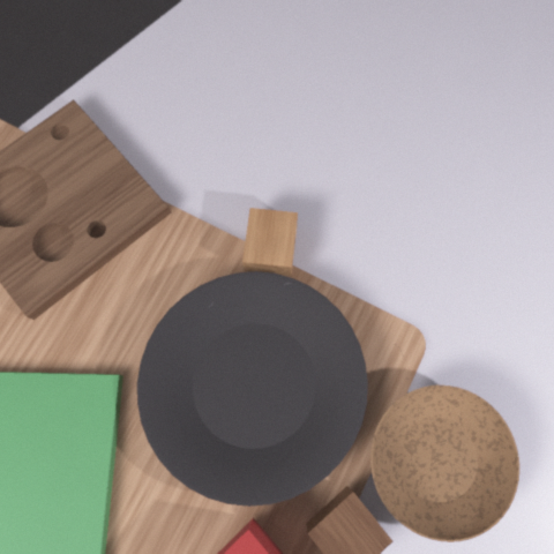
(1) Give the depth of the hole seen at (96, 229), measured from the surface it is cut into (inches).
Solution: 0.4in
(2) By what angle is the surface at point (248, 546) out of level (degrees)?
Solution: 0°
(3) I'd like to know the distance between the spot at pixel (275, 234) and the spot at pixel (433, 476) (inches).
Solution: 7.2in
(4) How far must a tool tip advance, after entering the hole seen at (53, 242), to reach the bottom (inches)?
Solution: 0.2in
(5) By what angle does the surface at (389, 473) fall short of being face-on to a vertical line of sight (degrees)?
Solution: 41°
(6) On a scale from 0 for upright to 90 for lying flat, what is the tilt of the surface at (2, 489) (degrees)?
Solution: 90°
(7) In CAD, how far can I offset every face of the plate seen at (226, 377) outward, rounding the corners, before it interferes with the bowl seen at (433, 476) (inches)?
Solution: 0.4in
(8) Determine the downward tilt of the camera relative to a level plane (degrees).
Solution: 75°
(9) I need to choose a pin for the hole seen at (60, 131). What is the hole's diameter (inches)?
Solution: 0.5in
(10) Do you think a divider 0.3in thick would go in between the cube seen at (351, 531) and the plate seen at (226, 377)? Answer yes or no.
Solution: yes
